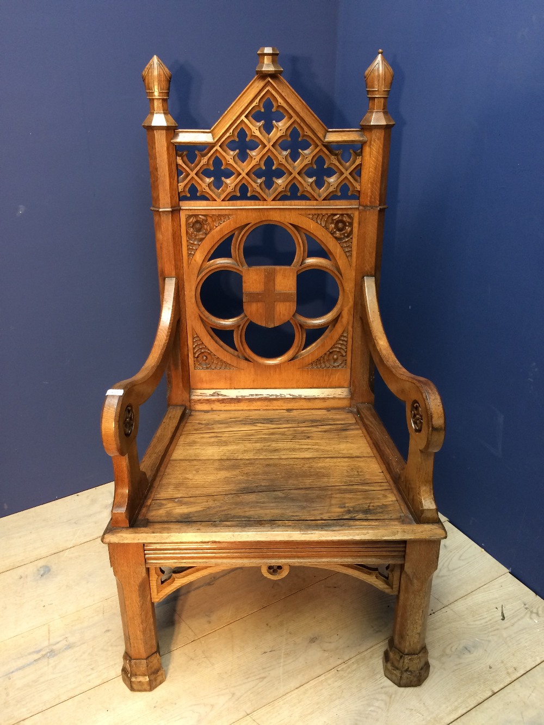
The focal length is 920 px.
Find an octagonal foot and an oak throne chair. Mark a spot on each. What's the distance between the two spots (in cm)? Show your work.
Octagonal foot: at (142, 673), depth ≈ 201.0 cm
Oak throne chair: at (254, 404), depth ≈ 229.9 cm
Gap across the image ≈ 62.1 cm
Depth gap = 229.9 - 201.0 = 28.9 cm
Total distance = √(gap across the image² + depth gap²) = √(62.1² + 28.9²) = 68.5 cm
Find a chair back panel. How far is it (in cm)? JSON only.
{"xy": [257, 196], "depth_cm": 222.7}
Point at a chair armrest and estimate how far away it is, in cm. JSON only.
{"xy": [130, 411], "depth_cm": 189.7}
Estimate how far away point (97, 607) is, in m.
2.25
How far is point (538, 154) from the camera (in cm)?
206.4
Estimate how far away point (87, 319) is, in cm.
251.6
